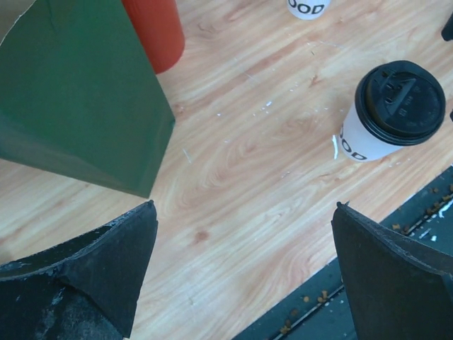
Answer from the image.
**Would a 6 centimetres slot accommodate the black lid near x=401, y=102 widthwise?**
No.

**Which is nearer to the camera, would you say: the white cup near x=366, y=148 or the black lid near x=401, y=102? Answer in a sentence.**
Comparing the white cup near x=366, y=148 with the black lid near x=401, y=102, the nearer to the camera is the black lid.

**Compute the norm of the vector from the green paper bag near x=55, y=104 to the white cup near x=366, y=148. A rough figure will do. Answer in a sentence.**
The real-world distance between the green paper bag near x=55, y=104 and the white cup near x=366, y=148 is approximately 30 centimetres.

